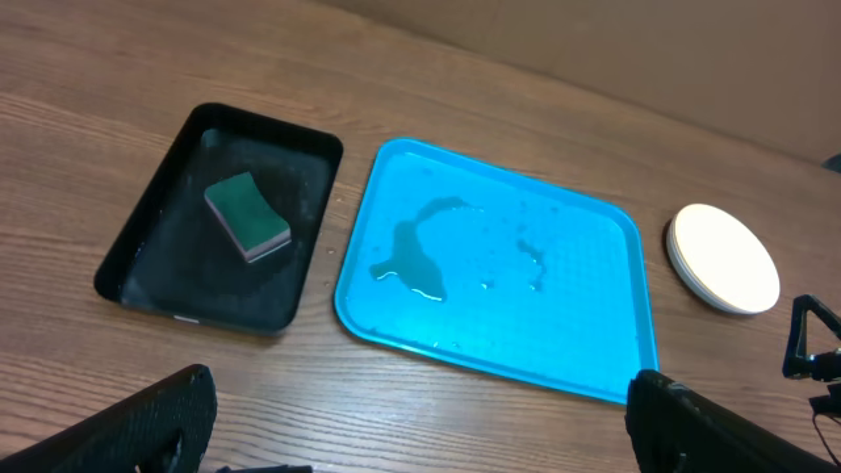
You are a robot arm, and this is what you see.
- To get the sponge out of the picture by the shortest sideways route, do I slide it right or left?
A) left
B) right
- A
- If arms enter from the left and right edges of the photo and the nearer arm always does the grasp, should the right arm take the sponge?
A) no
B) yes
- A
- Comparing the sponge with the light blue plate at x=492, y=280, is it an error to call the sponge the smaller one?
A) no
B) yes
- A
